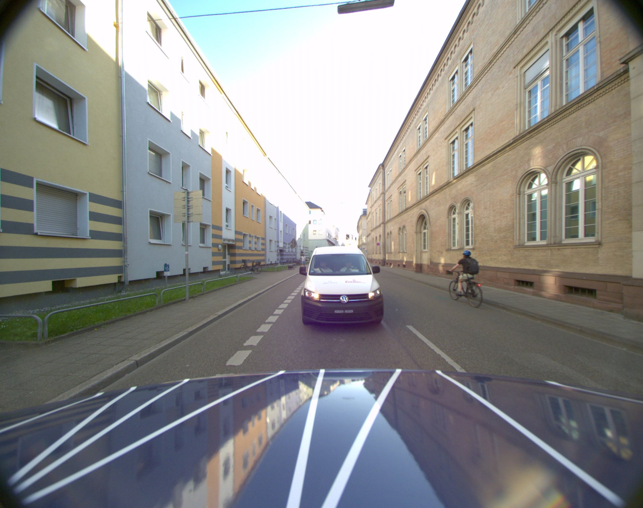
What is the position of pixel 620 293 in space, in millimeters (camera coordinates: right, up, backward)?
(7220, -902, -5469)

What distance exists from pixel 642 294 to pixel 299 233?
39.1 m

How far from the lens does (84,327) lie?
4598mm

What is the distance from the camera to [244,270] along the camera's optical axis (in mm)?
16775

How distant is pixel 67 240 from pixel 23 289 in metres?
1.74

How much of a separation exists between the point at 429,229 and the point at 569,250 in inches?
397

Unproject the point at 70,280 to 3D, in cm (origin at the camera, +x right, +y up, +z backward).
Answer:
(-694, -66, -621)

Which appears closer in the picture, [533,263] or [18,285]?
[18,285]

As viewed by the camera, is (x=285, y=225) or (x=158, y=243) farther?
(x=285, y=225)

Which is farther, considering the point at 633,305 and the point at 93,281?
the point at 93,281

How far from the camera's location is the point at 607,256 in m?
5.82

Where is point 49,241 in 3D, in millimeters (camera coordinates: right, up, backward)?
(-6915, 371, -5713)

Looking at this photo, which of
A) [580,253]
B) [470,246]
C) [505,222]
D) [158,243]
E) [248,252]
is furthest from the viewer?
[248,252]

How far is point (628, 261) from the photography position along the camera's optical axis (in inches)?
213

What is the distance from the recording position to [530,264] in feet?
26.6

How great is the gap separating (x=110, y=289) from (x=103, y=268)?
85 centimetres

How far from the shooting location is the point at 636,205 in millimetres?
4969

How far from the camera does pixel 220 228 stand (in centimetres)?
1460

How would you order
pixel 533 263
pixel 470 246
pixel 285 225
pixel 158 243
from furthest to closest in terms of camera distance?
pixel 285 225 > pixel 470 246 > pixel 158 243 > pixel 533 263

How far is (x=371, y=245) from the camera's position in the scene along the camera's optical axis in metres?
40.3

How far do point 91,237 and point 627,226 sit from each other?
1437 centimetres

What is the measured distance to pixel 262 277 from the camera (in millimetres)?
15516

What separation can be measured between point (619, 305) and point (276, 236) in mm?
26140
